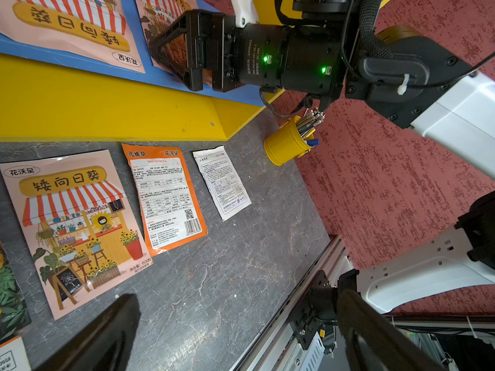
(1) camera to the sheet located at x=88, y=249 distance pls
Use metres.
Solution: Roughly 0.260 m
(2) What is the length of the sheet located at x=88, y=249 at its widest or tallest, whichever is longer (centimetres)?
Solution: Roughly 17.2 cm
